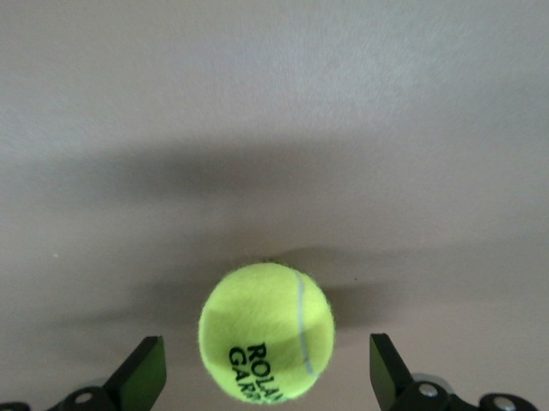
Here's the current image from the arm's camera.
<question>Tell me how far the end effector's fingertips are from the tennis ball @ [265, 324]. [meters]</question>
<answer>approx 0.013 meters</answer>
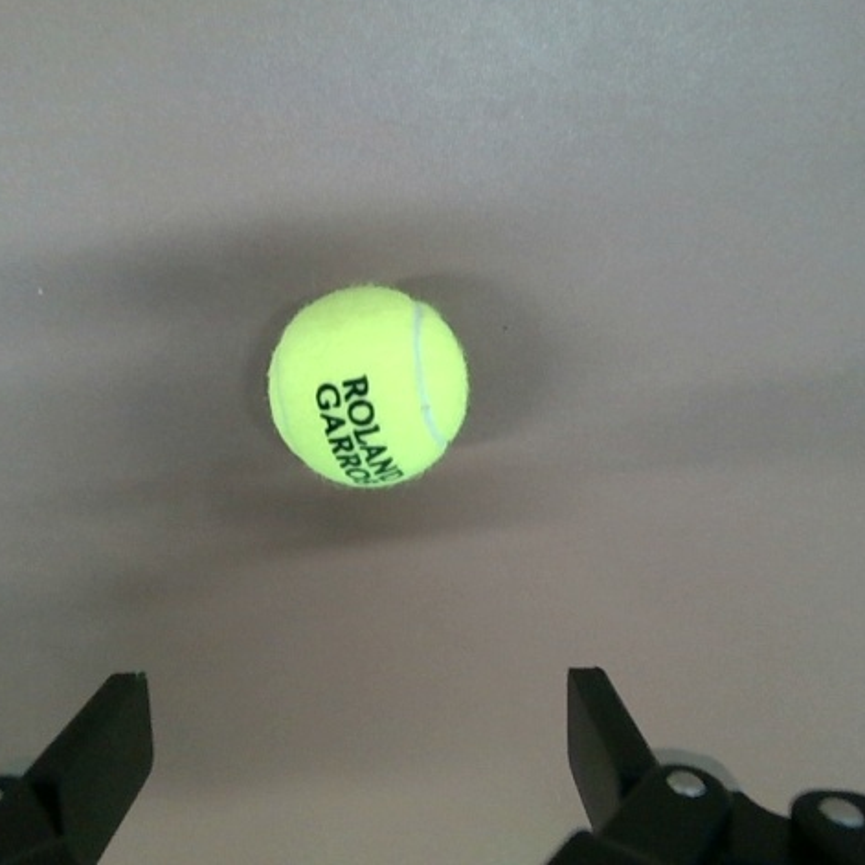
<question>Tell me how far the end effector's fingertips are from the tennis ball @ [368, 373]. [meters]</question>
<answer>approx 0.098 meters</answer>
